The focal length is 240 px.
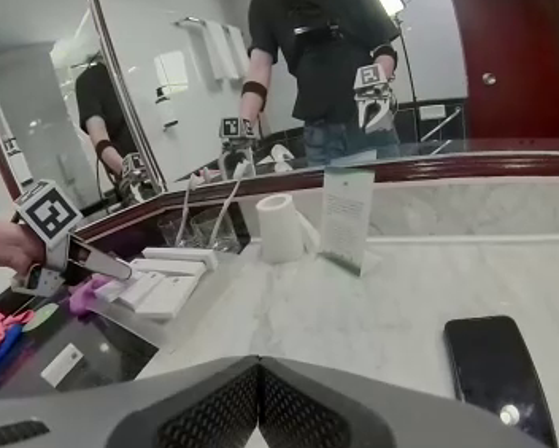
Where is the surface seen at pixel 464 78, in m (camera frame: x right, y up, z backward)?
(1.243, 0.974, -1.261)

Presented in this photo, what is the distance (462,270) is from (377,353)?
0.173 m

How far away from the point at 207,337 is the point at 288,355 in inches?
4.63

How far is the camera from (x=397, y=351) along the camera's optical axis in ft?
0.706

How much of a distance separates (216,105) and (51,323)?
1248 mm

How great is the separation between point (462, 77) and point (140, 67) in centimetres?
188.4

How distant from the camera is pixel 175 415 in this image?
0.187ft

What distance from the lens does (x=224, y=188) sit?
18.16 inches

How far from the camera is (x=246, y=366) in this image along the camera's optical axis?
0.095m

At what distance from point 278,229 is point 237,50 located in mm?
1461

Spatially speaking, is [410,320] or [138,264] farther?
[138,264]

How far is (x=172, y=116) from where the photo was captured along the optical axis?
0.889 m

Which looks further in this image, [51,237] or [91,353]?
[91,353]

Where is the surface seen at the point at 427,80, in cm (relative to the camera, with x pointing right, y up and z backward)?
(108.4, 104.4, -146.4)

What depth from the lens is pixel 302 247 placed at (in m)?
0.415

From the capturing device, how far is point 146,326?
272 mm

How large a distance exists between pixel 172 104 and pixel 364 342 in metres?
1.040

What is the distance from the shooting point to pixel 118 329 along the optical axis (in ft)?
1.103

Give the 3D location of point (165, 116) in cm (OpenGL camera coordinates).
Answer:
(-45.9, 44.5, -87.6)

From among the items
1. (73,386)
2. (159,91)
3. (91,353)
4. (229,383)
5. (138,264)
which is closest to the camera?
(229,383)

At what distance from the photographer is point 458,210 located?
32.0 centimetres

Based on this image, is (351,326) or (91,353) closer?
(351,326)

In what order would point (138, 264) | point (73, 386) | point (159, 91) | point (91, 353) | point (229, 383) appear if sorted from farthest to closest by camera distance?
point (159, 91) → point (138, 264) → point (91, 353) → point (73, 386) → point (229, 383)
